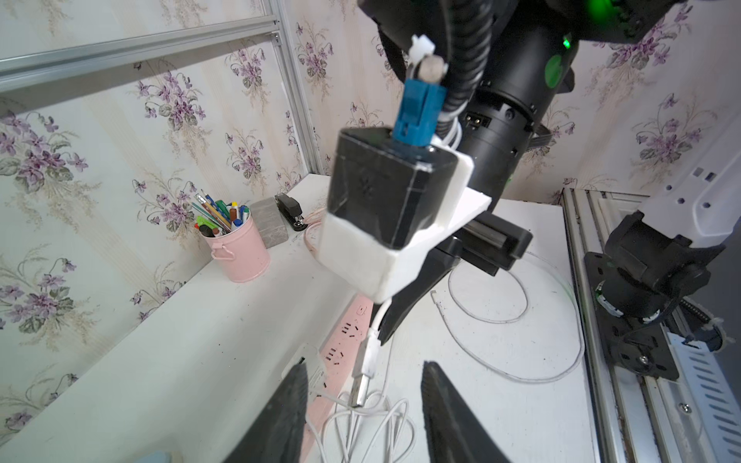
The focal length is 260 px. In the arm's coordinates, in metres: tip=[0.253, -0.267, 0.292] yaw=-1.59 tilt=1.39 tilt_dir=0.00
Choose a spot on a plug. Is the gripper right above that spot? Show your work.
Plug: pixel (362, 377)
Where the gripper would land: below the picture
Gap right in the picture ≈ -0.006 m
Gap up in the picture ≈ 0.015 m
Picture right, in the arm's axes = (cos(yaw), sin(yaw)) = (cos(-1.59), sin(-1.59)) = (-0.019, -1.000)
Picture up, in the arm's axes = (-sin(yaw), cos(yaw)) = (1.000, -0.019)
Move = gap right * picture right + gap up * picture up = -0.006 * (-0.019, -1.000) + 0.015 * (1.000, -0.019) = (0.015, 0.006) m
Target = tip + move = (0.253, -0.267) + (0.015, 0.006) = (0.268, -0.261) m
Length of the move = sqrt(0.015^2 + 0.006^2) = 0.016 m
Lined up (within 0.02 m)? 0.016 < 0.02, so yes
